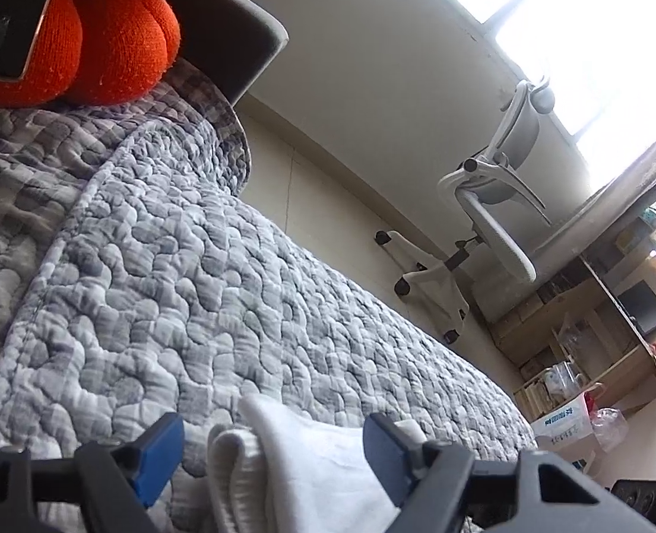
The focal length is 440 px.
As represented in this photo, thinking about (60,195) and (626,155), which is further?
(626,155)

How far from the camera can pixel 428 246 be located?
2.395 metres

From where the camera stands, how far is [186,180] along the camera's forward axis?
0.358 m

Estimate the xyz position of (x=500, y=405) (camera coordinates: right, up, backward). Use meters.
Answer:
(0.216, -0.162, -0.497)

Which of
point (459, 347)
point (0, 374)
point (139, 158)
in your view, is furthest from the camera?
point (459, 347)

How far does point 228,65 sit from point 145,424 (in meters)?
0.472

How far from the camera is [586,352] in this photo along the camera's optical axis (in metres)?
2.112

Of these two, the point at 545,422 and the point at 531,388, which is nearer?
the point at 545,422

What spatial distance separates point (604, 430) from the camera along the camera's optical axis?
149.0 centimetres

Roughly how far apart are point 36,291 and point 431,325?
1.697m

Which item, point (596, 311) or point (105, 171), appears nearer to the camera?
point (105, 171)

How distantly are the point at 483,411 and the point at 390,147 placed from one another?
5.992ft

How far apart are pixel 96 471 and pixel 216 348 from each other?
155 millimetres

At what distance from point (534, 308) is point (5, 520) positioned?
8.166 feet

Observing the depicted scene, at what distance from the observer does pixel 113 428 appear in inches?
6.08

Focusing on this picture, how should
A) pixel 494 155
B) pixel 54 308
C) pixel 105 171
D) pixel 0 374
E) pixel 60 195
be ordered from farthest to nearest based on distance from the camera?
pixel 494 155 → pixel 105 171 → pixel 60 195 → pixel 54 308 → pixel 0 374

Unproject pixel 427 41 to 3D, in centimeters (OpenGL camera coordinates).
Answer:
(48.4, 104.3, -183.9)

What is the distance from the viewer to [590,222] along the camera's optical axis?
2.065m

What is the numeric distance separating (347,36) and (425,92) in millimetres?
443

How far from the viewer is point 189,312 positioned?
230 millimetres

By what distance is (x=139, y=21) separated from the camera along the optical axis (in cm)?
30.6

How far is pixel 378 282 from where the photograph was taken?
1672 millimetres

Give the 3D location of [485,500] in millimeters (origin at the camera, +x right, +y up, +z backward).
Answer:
(35, -48, -80)
